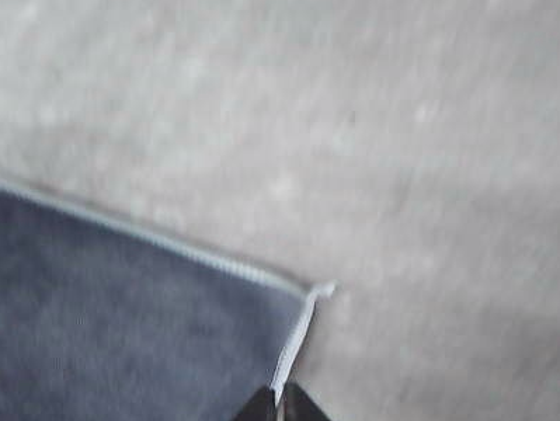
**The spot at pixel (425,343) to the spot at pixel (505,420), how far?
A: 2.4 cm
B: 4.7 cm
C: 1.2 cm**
B

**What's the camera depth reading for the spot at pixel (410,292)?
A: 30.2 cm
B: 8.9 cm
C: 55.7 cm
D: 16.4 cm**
A

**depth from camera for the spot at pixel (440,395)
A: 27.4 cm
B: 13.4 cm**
A

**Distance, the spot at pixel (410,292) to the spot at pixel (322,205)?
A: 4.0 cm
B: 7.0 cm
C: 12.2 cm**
B

